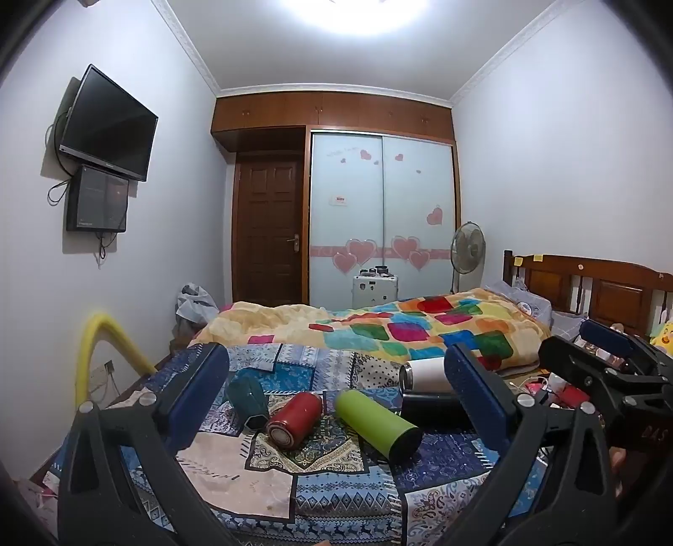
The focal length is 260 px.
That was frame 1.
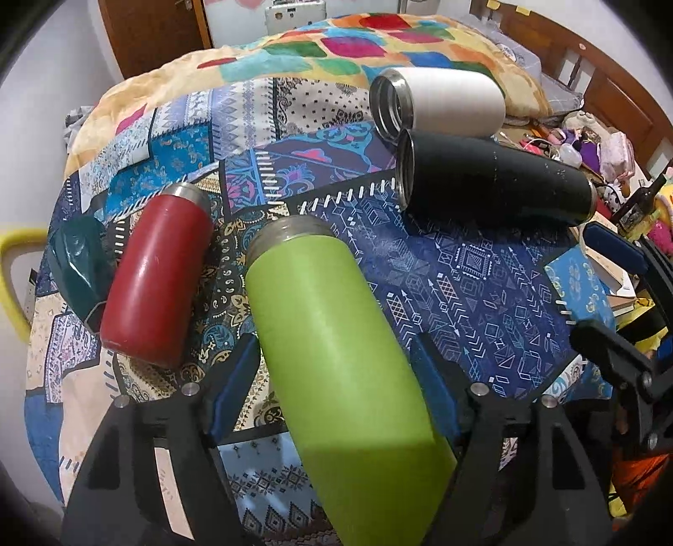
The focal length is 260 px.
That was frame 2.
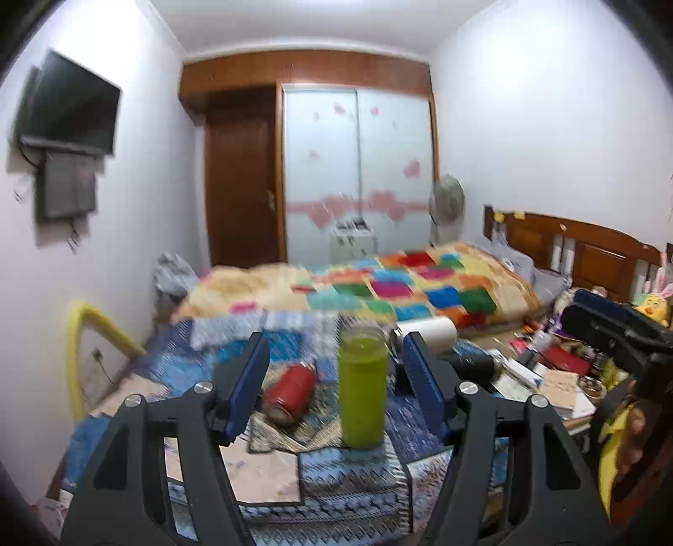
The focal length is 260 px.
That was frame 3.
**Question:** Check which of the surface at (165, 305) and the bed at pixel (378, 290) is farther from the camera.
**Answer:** surface at (165, 305)

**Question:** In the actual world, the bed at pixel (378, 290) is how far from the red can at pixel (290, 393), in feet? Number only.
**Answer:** 2.2

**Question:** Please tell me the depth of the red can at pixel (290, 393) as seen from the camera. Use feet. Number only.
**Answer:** 1.2

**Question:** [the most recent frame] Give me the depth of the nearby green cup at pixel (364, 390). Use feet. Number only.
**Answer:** 0.9

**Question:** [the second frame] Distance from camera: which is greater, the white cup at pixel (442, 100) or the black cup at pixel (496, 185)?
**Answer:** white cup

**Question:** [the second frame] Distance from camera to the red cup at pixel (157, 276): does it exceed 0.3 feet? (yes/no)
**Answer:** Yes.

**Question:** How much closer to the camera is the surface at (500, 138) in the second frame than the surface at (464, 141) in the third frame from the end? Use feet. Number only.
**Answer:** 5.1

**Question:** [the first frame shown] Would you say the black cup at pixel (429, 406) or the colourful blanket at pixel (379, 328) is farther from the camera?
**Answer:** colourful blanket

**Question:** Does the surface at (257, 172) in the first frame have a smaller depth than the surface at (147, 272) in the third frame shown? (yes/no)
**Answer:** No.

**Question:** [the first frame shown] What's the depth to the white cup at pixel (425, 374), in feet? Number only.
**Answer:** 1.5

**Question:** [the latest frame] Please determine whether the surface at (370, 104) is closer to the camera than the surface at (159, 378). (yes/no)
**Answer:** No.

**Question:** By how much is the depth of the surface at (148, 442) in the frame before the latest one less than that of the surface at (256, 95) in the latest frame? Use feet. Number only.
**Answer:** 6.6

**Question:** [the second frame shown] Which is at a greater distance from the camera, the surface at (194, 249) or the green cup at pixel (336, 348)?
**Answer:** surface at (194, 249)

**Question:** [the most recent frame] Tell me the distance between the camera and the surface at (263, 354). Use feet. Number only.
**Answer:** 0.3

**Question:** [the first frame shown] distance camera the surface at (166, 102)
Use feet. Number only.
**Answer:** 4.0

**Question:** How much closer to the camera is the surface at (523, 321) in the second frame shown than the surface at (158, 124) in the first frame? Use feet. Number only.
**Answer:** 3.5

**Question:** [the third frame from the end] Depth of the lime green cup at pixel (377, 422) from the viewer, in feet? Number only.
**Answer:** 1.1

